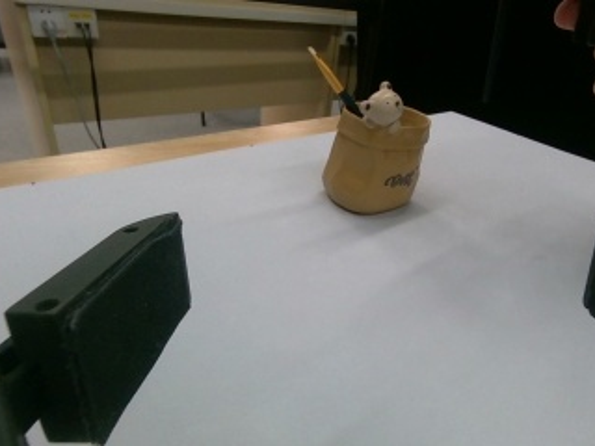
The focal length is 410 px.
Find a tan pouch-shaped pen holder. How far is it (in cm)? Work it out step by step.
Position in the image: (372, 168)
Opposite edges: (333, 145), (419, 171)
Apparent size = √((419 - 333)² + (171 - 145)²) = 90 px
Actual size ≈ 7.5 cm
Depth = focal length · actual size / apparent size = 410 · 7.5 / 90 = 34.2 cm
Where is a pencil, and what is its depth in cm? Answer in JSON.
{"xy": [328, 75], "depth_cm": 31.8}
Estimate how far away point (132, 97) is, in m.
1.432
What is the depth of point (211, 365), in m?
0.196
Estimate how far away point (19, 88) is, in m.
1.466
